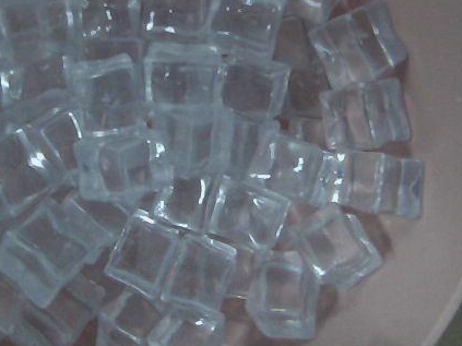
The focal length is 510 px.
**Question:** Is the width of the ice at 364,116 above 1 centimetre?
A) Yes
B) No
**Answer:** A)

